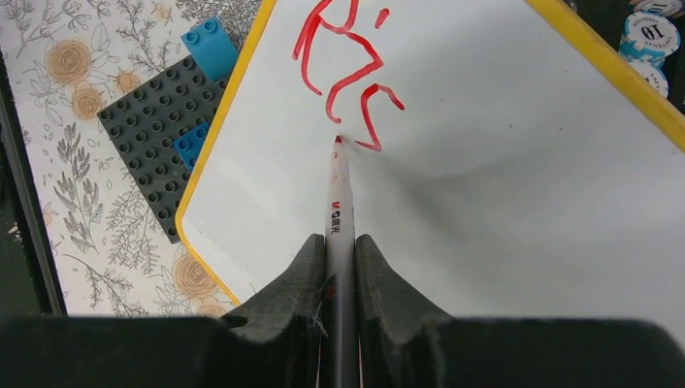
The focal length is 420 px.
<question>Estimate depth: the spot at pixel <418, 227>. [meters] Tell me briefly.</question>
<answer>The z-distance from the camera to the spot at pixel <418, 227> is 0.19 m.</answer>
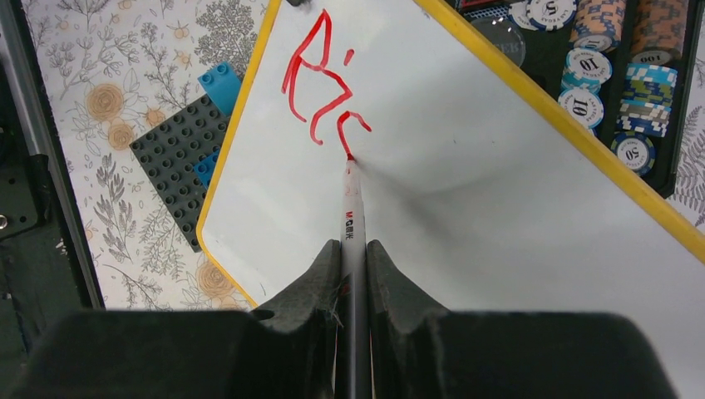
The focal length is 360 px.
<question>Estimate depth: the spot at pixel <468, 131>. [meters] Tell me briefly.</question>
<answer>The z-distance from the camera to the spot at pixel <468, 131> is 0.15 m.</answer>
